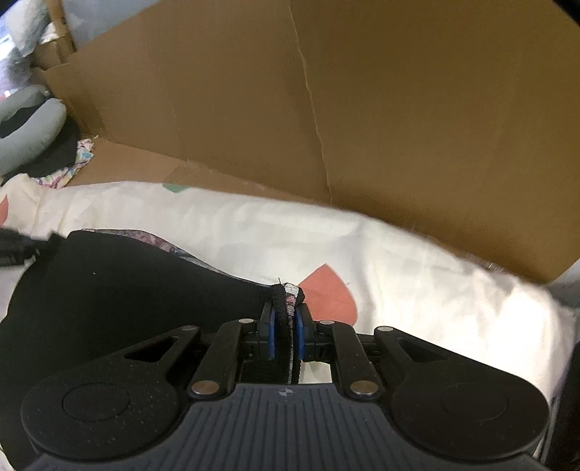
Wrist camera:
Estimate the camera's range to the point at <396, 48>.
10.0 centimetres

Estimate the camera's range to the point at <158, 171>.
33.6 centimetres

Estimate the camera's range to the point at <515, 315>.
12.7 centimetres

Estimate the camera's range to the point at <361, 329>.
15.6 centimetres

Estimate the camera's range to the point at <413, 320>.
14.8 centimetres

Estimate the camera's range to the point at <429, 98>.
11.3 centimetres

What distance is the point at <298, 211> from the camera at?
22.3 centimetres

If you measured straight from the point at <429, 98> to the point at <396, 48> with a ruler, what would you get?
3.2 centimetres

